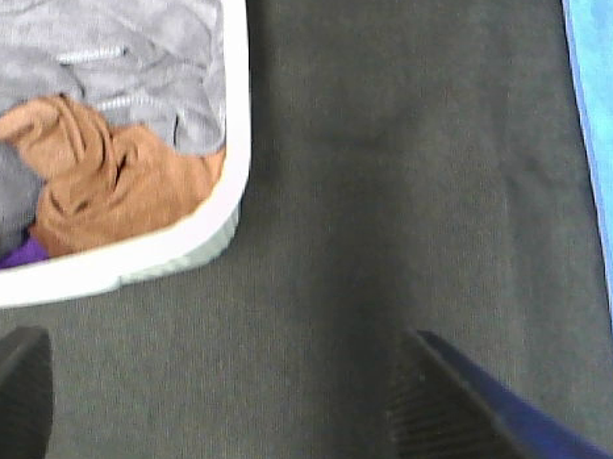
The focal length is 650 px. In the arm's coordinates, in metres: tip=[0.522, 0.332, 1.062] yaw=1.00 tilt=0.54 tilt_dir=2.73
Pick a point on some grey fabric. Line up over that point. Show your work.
Grey fabric: pixel (418, 197)
Where the gripper would land: (260, 334)
Gap right in the picture ≈ 0.109 m
Gap up in the picture ≈ 0.095 m
Picture right, in the arm's axes = (cos(yaw), sin(yaw)) = (cos(1.00), sin(1.00)) = (0.540, 0.841)
Picture up, in the arm's axes = (-sin(yaw), cos(yaw)) = (-0.841, 0.540)
Move = gap right · picture right + gap up · picture up = 0.109 · (0.540, 0.841) + 0.095 · (-0.841, 0.540) = (-0.021, 0.143) m
Target = tip + move = (0.522, 0.332) + (-0.021, 0.143) = (0.501, 0.475) m
Distance to move = √((-0.021)² + 0.143²) = 0.145 m
Lined up before the move (within 0.02 m)? 0.145 ≥ 0.02, so no
